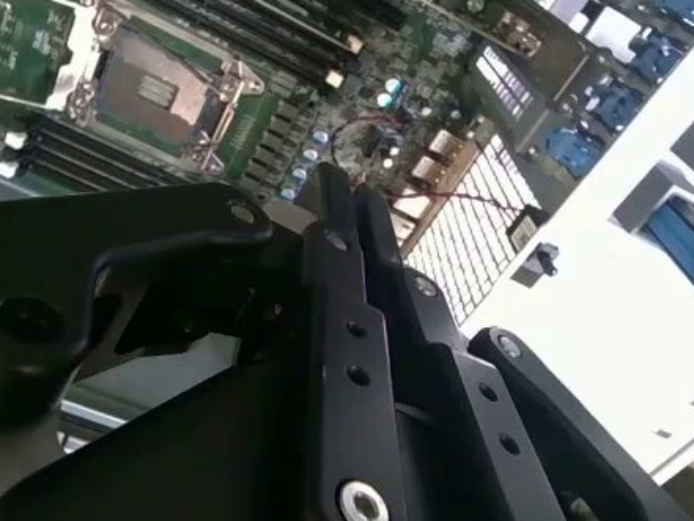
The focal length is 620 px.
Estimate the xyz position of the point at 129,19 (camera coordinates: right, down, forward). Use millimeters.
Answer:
(-113, -125, 310)

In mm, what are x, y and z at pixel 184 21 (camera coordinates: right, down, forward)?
(-84, -124, 312)

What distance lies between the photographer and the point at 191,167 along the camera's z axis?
35.9 cm

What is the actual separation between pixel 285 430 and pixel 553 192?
6.88 inches

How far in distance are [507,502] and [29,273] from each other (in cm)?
6.2

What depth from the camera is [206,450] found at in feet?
0.23

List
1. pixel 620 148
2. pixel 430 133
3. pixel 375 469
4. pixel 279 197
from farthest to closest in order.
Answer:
pixel 279 197, pixel 430 133, pixel 620 148, pixel 375 469

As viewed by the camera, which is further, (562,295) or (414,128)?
(562,295)

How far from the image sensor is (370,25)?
0.32m

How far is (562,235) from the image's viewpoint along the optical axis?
0.22 m

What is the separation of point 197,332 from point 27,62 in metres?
0.29

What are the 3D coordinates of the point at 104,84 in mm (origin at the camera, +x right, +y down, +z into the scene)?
(-132, -96, 329)

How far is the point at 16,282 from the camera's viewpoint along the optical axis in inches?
2.79

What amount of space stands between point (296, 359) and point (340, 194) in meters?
0.06

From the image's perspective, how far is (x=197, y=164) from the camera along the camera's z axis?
358 mm

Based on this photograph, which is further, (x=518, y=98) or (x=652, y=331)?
(x=652, y=331)

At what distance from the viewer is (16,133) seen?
1.092 ft

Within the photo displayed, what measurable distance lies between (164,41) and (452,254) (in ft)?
0.61

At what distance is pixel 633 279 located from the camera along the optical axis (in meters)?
0.45

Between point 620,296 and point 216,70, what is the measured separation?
323 mm

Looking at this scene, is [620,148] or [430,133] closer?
[620,148]

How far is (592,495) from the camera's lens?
0.312 feet

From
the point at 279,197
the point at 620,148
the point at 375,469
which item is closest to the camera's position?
the point at 375,469
